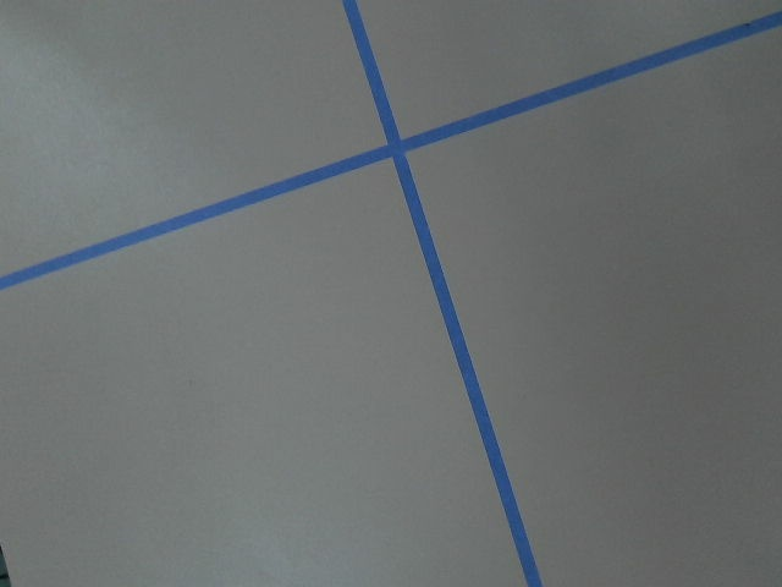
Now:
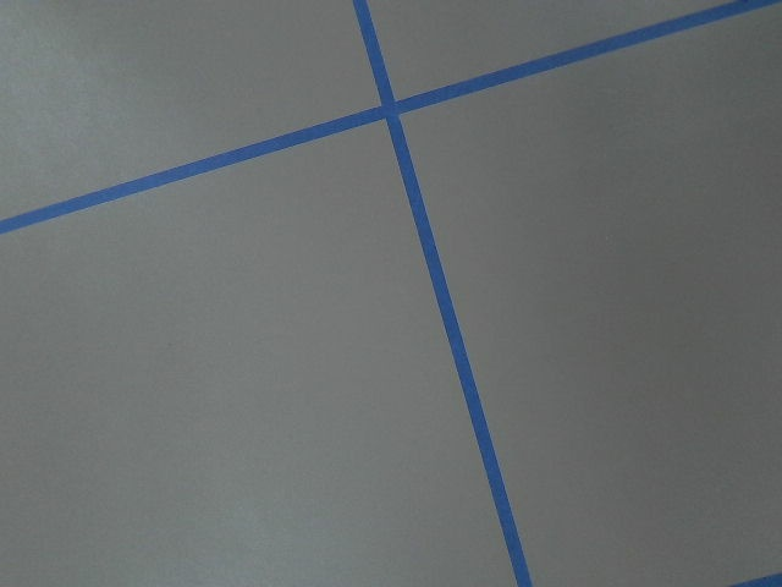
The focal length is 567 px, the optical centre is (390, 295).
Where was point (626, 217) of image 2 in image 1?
[633, 245]
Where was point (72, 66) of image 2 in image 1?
[91, 118]
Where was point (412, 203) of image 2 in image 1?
[421, 239]
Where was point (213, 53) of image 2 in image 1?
[224, 100]
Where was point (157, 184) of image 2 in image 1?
[174, 228]
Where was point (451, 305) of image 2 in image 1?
[462, 337]
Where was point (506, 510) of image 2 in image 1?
[523, 538]
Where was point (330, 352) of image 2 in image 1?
[346, 386]
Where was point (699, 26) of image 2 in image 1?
[701, 53]
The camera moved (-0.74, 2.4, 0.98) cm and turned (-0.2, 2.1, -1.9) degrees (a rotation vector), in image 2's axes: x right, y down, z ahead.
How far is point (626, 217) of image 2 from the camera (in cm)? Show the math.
Match in image 1: (633, 245)
Lens distortion: small
Corrected for the turn = (633, 245) rotated by (0.2, -2.1, 1.9) degrees = (610, 251)
Disparity in y = 251 - 217 = 34 px
Pixels from centre = 251 - 295 = -44 px
Depth = (focal length * move down - pixels from centre * move ahead) / disparity = (567 * 2.4 - (-44) * 0.98) / 34 = (1360.8 - (-43.12)) / 34 = 1403.92 / 34 = 41.3 cm
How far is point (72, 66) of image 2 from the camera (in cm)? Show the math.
Match in image 1: (91, 118)
Lens distortion: small
Corrected for the turn = (91, 118) rotated by (0.2, -2.1, 1.9) degrees = (70, 102)
Disparity in y = 102 - 66 = 36 px
Pixels from centre = 102 - 295 = -193 px
Depth = (focal length * move down - pixels from centre * move ahead) / disparity = (567 * 2.4 - (-193) * 0.98) / 36 = (1360.8 - (-189.14)) / 36 = 1549.94 / 36 = 43.1 cm
